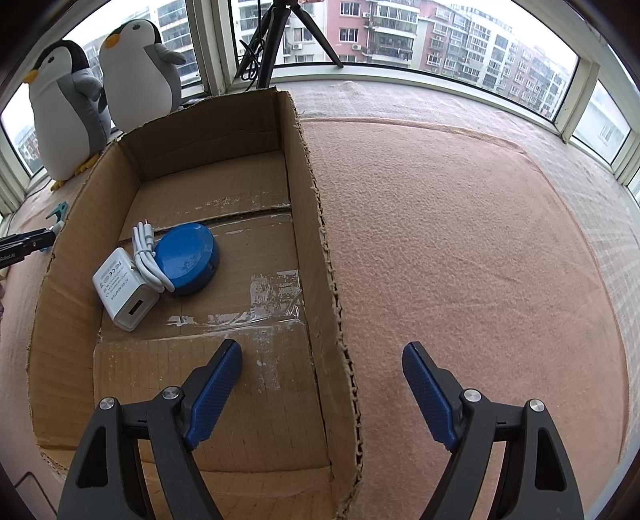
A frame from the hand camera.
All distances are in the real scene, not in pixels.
<question>Pixel (254, 278) and pixel (298, 101): distance?</question>
<answer>Approximately 272 millimetres.</answer>
<question>Pixel (338, 70) and pixel (240, 415): distance?</question>
<answer>Approximately 491 millimetres.</answer>
<question>Pixel (141, 137) and pixel (152, 286): distance?</question>
<answer>Approximately 158 millimetres.</answer>
<question>Pixel (240, 415) or pixel (254, 278), farther from camera?</question>
<answer>Pixel (254, 278).</answer>
<question>Find out if pixel (152, 286) is farther than 300 millimetres from the camera
(Y/N)</question>
<answer>N.</answer>
<question>Which one is farther, camera-wise: pixel (298, 101) or pixel (338, 70)?</question>
<answer>Pixel (338, 70).</answer>
